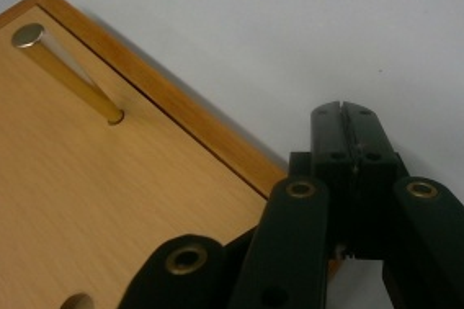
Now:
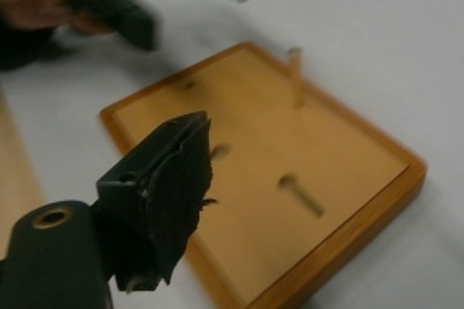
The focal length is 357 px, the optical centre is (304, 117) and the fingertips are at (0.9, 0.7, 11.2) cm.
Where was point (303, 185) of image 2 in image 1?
out of view
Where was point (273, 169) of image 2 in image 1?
[51, 282]
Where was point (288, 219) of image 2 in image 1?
out of view
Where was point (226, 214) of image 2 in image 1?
out of view
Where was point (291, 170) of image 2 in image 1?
[84, 288]
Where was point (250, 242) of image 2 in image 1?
out of view
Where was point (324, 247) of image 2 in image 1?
out of view
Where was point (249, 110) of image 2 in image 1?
[26, 140]
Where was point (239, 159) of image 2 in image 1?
out of view
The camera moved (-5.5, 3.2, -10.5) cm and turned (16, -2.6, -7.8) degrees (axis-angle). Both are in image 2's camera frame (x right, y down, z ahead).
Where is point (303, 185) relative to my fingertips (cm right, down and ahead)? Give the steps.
Same point in image 1: out of view, so can't triangulate
Depth: about 18.0 cm
Right of the camera = (x - centre x) * depth / focal length = (303 - 304) * 18.0 / 357 = -0.1 cm
Down from the camera = (y - centre y) * depth / focal length = (185 - 117) * 18.0 / 357 = 3.4 cm
From the fingertips = (right, down, depth) - fingertips = (-0.1, 3.4, 18.0) - (0.9, 0.7, 11.2) = (-1.0, 2.7, 6.8) cm
Is that point where the fingertips would close? no
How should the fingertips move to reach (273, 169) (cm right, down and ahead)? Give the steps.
Same point in image 1: (51, 282)
Lens distortion: small
With the camera's turn undone = (51, 282) rotated by (-16, 2.6, 7.8) degrees = (4, 372)
Parallax in x = 4 - 273 = -269 px
Pixels from centre = 4 - 304 = -300 px
Depth = (focal length * move right - pixels from centre * move ahead) / parallax = (357 * (-5.5) - (-300) * (-10.5)) / (-269) = (-1963.5 - 3150) / (-269) = -5113.5 / (-269) = 19.0 cm
Right of the camera = (x - centre x) * depth / focal length = (273 - 304) * 19.0 / 357 = -1.6 cm
Down from the camera = (y - centre y) * depth / focal length = (169 - 117) * 19.0 / 357 = 2.8 cm
From the fingertips = (right, down, depth) - fingertips = (-1.6, 2.8, 19.0) - (0.9, 0.7, 11.2) = (-2.5, 2.1, 7.8) cm
Is that point where the fingertips would close? no
